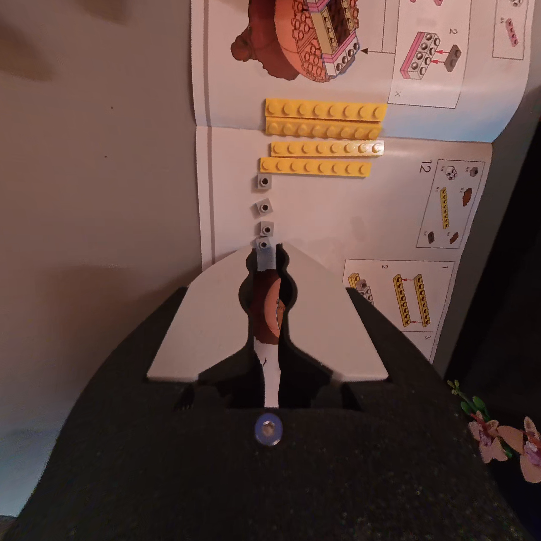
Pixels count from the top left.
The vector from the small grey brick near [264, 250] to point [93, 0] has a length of 14.8cm.
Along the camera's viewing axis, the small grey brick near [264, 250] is 15.3cm out.
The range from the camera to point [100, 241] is 14.5cm.
